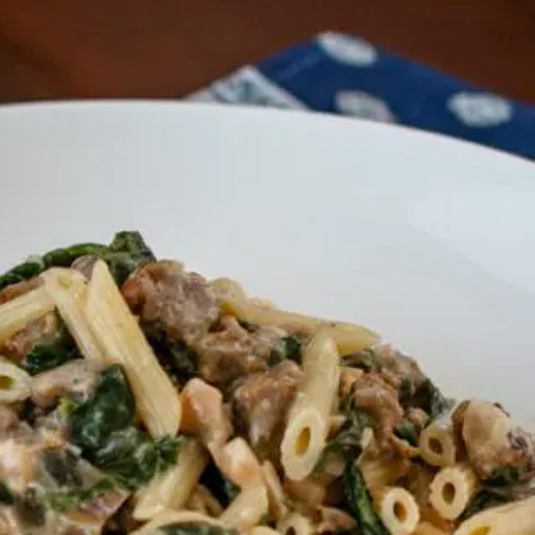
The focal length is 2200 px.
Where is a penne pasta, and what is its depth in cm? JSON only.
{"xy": [130, 353], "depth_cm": 55.9}
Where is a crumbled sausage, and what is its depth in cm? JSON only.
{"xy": [172, 301], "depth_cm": 57.3}
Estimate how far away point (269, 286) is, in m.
0.704
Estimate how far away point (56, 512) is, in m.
0.527
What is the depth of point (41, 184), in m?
0.721
